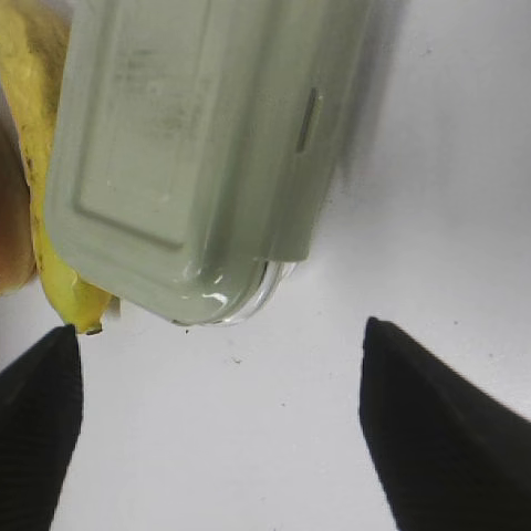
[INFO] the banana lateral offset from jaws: 8.7 cm to the left
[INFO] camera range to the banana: 24.7 cm
